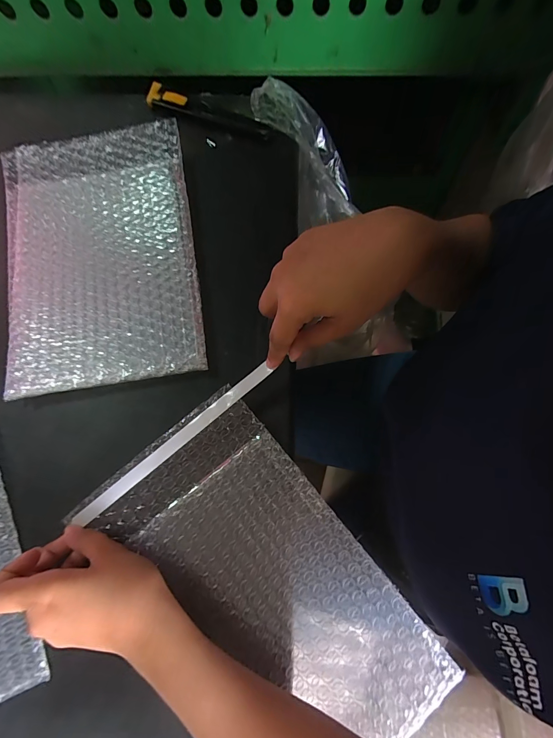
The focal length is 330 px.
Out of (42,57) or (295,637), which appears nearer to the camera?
(295,637)

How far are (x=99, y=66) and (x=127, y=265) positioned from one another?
0.43 m

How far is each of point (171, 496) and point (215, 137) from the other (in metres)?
0.41

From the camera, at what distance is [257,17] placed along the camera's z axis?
49.6cm

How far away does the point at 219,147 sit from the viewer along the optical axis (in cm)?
42.2

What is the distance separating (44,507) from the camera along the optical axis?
29.3 centimetres

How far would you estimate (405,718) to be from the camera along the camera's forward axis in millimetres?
234

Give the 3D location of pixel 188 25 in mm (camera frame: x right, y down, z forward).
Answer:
(-122, -482, 508)

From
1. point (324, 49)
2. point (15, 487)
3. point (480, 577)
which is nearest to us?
point (480, 577)

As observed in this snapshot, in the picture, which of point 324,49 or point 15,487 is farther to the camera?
point 324,49

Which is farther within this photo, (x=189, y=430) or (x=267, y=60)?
(x=267, y=60)

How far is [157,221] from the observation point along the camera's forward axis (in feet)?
1.23

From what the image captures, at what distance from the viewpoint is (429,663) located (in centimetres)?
24.6

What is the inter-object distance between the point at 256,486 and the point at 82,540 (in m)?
0.14

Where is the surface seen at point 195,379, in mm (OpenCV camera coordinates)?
(-79, 12, 327)

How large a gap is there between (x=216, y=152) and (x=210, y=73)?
241 millimetres

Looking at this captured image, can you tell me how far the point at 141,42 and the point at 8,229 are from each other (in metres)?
0.37

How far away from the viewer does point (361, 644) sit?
251 mm

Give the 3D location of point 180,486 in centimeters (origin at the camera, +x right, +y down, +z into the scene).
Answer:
(-8.5, 10.6, 29.1)

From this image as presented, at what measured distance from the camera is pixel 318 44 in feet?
1.72

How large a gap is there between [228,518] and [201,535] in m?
0.03

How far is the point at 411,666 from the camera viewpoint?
24.5cm

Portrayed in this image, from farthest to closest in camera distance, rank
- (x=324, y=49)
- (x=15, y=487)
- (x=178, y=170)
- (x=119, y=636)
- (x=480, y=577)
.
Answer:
(x=324, y=49) → (x=178, y=170) → (x=15, y=487) → (x=119, y=636) → (x=480, y=577)
